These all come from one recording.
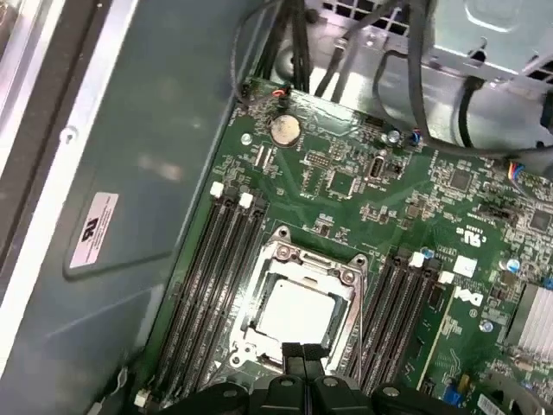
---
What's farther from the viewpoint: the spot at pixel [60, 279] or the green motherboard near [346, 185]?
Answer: the green motherboard near [346, 185]
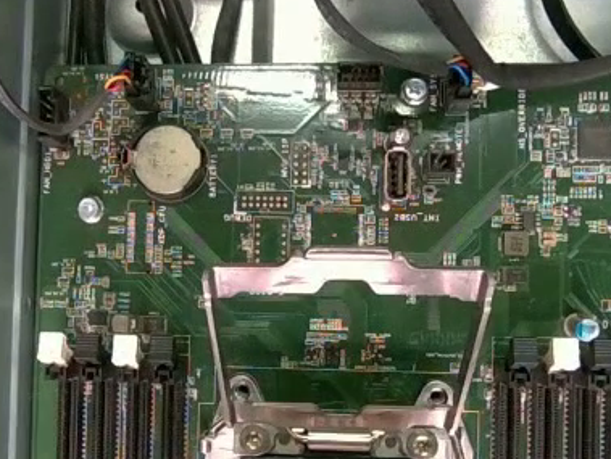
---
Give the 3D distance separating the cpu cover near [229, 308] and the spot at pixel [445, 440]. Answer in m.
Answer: 0.071 m
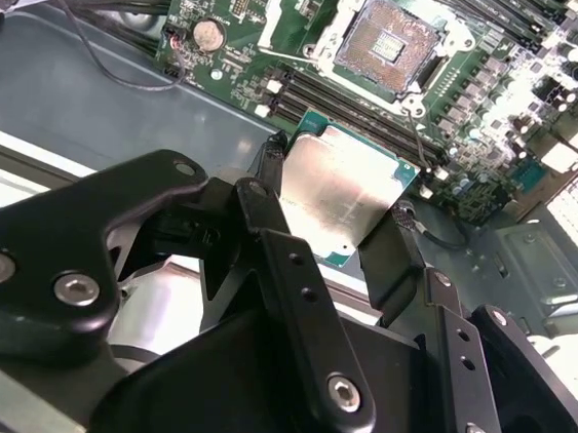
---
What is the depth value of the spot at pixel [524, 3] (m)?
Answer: 0.255 m
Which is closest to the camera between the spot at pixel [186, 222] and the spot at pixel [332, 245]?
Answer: the spot at pixel [186, 222]
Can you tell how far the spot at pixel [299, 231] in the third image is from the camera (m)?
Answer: 0.153 m
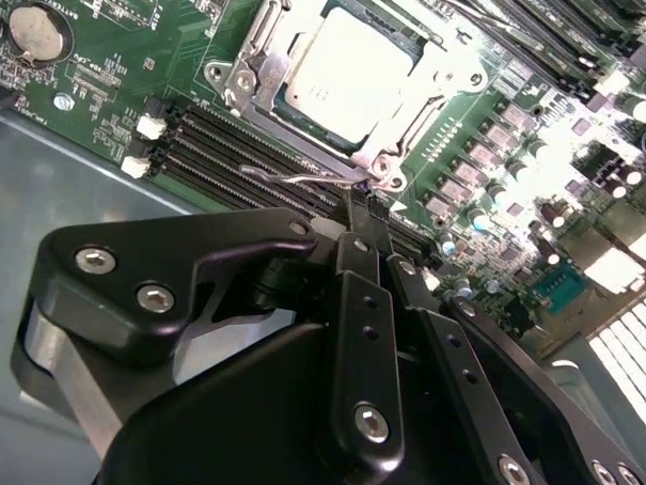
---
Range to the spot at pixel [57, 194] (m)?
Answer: 0.195 m
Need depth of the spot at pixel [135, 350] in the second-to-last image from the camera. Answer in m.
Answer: 0.378 m
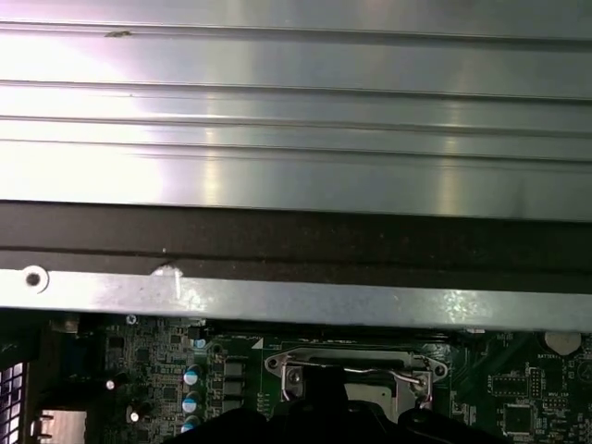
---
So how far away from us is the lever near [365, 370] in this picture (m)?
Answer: 0.202 m
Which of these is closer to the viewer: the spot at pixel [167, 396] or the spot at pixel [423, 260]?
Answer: the spot at pixel [423, 260]
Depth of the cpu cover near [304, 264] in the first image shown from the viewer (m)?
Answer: 0.228 m
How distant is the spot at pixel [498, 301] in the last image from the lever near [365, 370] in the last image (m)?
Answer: 0.156 m
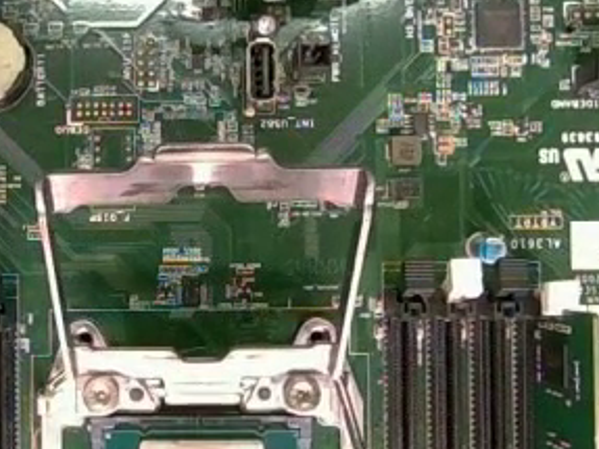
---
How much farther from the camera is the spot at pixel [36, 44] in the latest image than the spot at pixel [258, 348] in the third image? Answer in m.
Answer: 0.120 m
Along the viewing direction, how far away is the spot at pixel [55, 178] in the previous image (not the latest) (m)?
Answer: 0.239 m
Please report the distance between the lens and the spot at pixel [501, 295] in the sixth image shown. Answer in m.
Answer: 0.192 m
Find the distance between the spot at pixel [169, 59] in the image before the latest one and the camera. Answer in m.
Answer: 0.238 m
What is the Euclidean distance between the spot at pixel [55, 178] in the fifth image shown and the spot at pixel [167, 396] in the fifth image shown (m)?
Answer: 0.158 m
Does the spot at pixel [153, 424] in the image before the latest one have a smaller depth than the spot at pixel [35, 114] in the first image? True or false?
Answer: false
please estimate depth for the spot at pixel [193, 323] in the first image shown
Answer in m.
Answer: 0.235 m
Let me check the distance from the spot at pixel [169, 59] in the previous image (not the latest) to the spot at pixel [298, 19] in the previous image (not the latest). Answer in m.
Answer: 0.088 m
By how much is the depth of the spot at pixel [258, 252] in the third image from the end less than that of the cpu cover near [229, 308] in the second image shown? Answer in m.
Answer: 0.086 m
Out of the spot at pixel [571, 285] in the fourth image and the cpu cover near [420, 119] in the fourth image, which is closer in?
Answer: the cpu cover near [420, 119] in the fourth image
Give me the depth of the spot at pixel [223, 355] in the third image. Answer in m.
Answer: 0.068 m
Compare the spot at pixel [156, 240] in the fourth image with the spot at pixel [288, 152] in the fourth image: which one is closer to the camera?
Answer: the spot at pixel [156, 240] in the fourth image
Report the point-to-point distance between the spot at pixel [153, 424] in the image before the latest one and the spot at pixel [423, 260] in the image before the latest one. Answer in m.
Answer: 0.207 m
